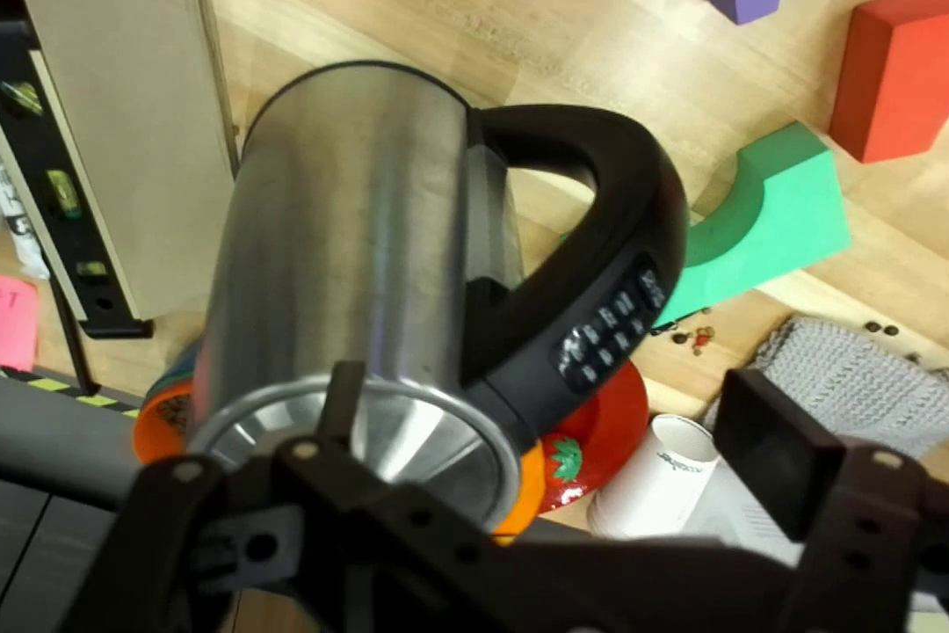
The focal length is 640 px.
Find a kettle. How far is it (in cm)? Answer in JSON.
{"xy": [368, 271], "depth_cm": 22.0}
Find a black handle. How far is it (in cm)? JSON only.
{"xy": [614, 266], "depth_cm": 20.8}
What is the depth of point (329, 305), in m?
0.211
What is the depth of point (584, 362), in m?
0.207
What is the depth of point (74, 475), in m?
2.237
